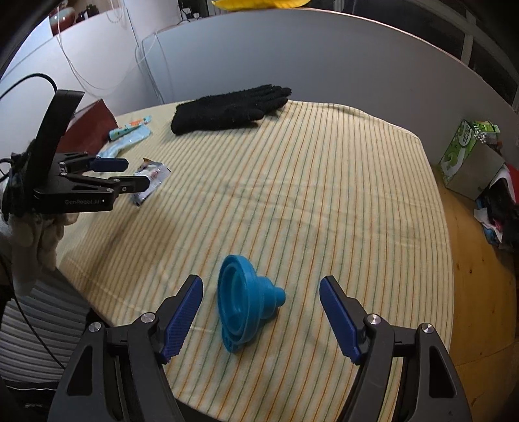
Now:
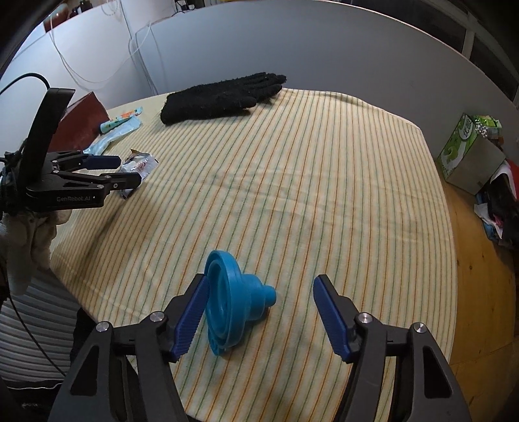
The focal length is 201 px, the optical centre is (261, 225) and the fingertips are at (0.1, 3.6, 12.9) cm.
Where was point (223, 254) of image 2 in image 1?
[239, 258]
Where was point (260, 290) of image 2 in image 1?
[272, 291]
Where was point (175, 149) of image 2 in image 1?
[187, 159]
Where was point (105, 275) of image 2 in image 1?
[119, 278]
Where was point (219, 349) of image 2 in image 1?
[234, 345]
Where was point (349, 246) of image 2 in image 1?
[351, 251]
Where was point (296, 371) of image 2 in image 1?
[303, 367]
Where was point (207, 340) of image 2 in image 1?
[220, 338]
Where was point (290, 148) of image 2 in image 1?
[296, 160]
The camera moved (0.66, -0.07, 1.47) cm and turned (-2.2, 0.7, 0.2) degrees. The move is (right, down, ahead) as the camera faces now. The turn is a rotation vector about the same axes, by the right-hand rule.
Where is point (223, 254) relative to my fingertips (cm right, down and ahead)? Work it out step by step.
Same point in image 1: (239, 258)
Lens distortion: small
Without the rotation = (239, 258) rotated by (2.2, -0.7, -0.2) degrees = (237, 250)
Shift in x = 237 − 223 = 14 px
Pixels from centre = 237 − 261 = -24 px
Depth = (focal length × move right − pixels from centre × move ahead) / shift = (201 × 0.66 − (-24) × 1.47) / 14 = (132.66 − (-35.28)) / 14 = 167.94 / 14 = 12.0 cm
Right of the camera = (x − centre x) × depth / focal length = (223 − 261) × 12.0 / 201 = -2.3 cm
Down from the camera = (y − centre y) × depth / focal length = (254 − 225) × 12.0 / 201 = 1.7 cm
Offset = (right, down, depth) − fingertips = (-2.3, 1.7, 12.0) − (0.1, 3.6, 12.9) = (-2.4, -1.9, -0.9) cm
If I closed now, would that point be between the fingertips? no
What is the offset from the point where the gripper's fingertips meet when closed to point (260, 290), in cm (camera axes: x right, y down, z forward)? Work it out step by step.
Same point in image 1: (272, 291)
Lens distortion: small
Without the rotation = (272, 291) rotated by (2.2, -0.7, -0.2) degrees = (270, 282)
Shift in x = 270 − 260 = 10 px
Pixels from centre = 270 − 261 = 9 px
Depth = (focal length × move right − pixels from centre × move ahead) / shift = (201 × 0.66 − 9 × 1.47) / 10 = (132.66 − 13.23) / 10 = 119.43 / 10 = 11.9 cm
Right of the camera = (x − centre x) × depth / focal length = (260 − 261) × 11.9 / 201 = -0.1 cm
Down from the camera = (y − centre y) × depth / focal length = (290 − 225) × 11.9 / 201 = 3.8 cm
Offset = (right, down, depth) − fingertips = (-0.1, 3.8, 11.9) − (0.1, 3.6, 12.9) = (-0.2, 0.2, -1.0) cm
If I closed now, would that point be between the fingertips? yes
